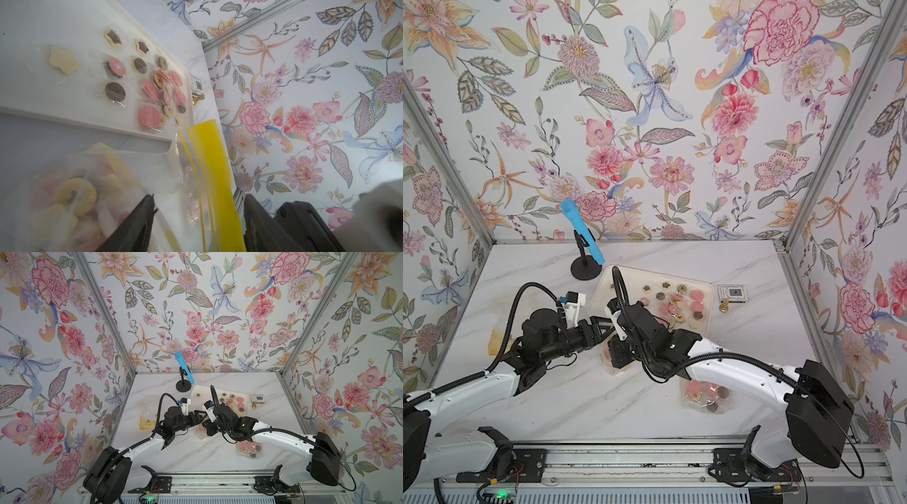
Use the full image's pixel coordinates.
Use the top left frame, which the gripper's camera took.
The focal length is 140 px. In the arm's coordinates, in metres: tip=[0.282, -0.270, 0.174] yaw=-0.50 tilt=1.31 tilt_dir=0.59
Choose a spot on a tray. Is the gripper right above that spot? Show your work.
Tray: pixel (33, 92)
Going straight down, the gripper lands at: (82, 208)
Offset right in the picture ≈ -0.086 m
Offset up in the picture ≈ 0.099 m
Picture right, in the arm's axes = (cos(yaw), sin(yaw)) = (cos(-0.50), sin(-0.50)) = (0.878, -0.479)
Picture up, in the arm's axes = (-sin(yaw), cos(yaw)) = (0.479, 0.878)
Move = offset right × picture right + offset up × picture up = -0.086 × (0.878, -0.479) + 0.099 × (0.479, 0.878) = (-0.028, 0.128) m
Target = tip + move = (0.282, -0.270) + (-0.028, 0.128) = (0.254, -0.142) m
Distance to move = √((-0.028)² + 0.128²) = 0.131 m
Lined up (within 0.02 m)? 0.131 ≥ 0.02, so no
